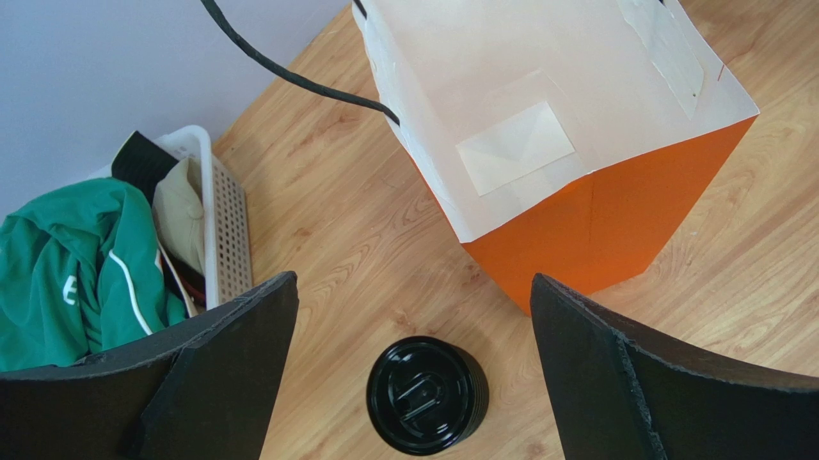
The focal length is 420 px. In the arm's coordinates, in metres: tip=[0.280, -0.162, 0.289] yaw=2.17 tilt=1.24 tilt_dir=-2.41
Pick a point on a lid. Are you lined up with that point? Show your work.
Lid: at (422, 384)
Spot straight below the gripper: (524, 345)
Error right in the image ~ -0.074 m
Error up in the image ~ -0.036 m
Image right, in the arm's axes = (cos(yaw), sin(yaw)) = (cos(2.17), sin(2.17)) = (-0.564, 0.826)
Image up, in the arm's axes = (-sin(yaw), cos(yaw)) = (-0.826, -0.564)
Move = error right * image right + error up * image up = -0.074 * (-0.564, 0.826) + (-0.036) * (-0.826, -0.564) = (0.071, -0.041) m
New position = tip + move = (0.280, -0.162) + (0.071, -0.041) = (0.351, -0.203) m
Length of the move = sqrt(0.071**2 + (-0.041)**2) = 0.082 m
Lined up (within 0.02 m)? 0.082 >= 0.02, so no
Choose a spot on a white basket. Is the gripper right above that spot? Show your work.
White basket: at (228, 275)
Spot straight below the gripper: (524, 345)
Error right in the image ~ -0.308 m
Error up in the image ~ 0.076 m
Image right, in the arm's axes = (cos(yaw), sin(yaw)) = (cos(2.17), sin(2.17)) = (-0.564, 0.826)
Image up, in the arm's axes = (-sin(yaw), cos(yaw)) = (-0.826, -0.564)
Move = error right * image right + error up * image up = -0.308 * (-0.564, 0.826) + 0.076 * (-0.826, -0.564) = (0.111, -0.297) m
New position = tip + move = (0.280, -0.162) + (0.111, -0.297) = (0.391, -0.459) m
Length of the move = sqrt(0.111**2 + (-0.297)**2) = 0.317 m
Lined up (within 0.02 m)? 0.317 >= 0.02, so no
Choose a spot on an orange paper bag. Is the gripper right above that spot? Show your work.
Orange paper bag: at (576, 110)
Spot straight below the gripper: (524, 345)
Error right in the image ~ 0.073 m
Error up in the image ~ 0.231 m
Image right, in the arm's axes = (cos(yaw), sin(yaw)) = (cos(2.17), sin(2.17)) = (-0.564, 0.826)
Image up, in the arm's axes = (-sin(yaw), cos(yaw)) = (-0.826, -0.564)
Move = error right * image right + error up * image up = 0.073 * (-0.564, 0.826) + 0.231 * (-0.826, -0.564) = (-0.232, -0.070) m
New position = tip + move = (0.280, -0.162) + (-0.232, -0.070) = (0.048, -0.232) m
Length of the move = sqrt((-0.232)**2 + (-0.070)**2) = 0.242 m
Lined up (within 0.02 m)? 0.242 >= 0.02, so no
